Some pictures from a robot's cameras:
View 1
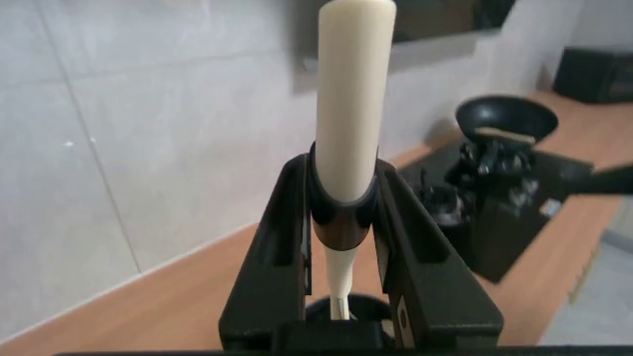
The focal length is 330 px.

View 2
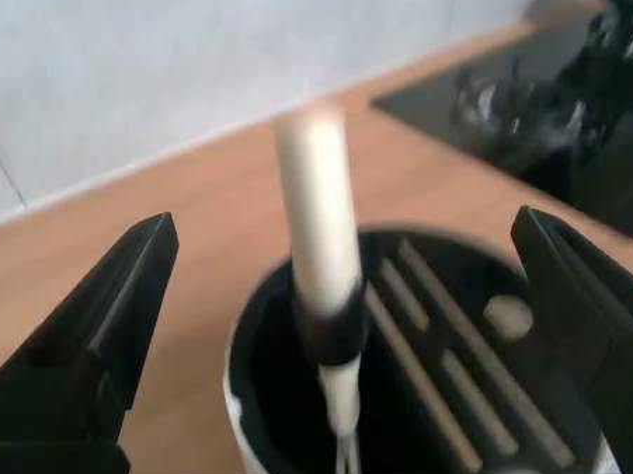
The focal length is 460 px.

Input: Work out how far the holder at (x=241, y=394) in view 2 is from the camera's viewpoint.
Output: 159 millimetres, roughly.
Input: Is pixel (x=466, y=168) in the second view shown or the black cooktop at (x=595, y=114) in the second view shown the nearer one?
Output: That would be pixel (x=466, y=168) in the second view shown.
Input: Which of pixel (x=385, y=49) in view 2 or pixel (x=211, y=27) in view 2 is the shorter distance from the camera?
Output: Pixel (x=211, y=27) in view 2 is in front.
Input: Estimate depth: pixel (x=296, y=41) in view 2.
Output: Its depth is about 697 millimetres.
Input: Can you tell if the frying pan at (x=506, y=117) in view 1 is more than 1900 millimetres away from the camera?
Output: no
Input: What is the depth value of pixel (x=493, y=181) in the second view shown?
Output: Approximately 602 millimetres.
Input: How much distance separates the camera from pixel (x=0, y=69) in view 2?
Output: I'd say 486 millimetres.
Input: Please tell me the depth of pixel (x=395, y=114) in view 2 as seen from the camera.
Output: That's 745 millimetres.
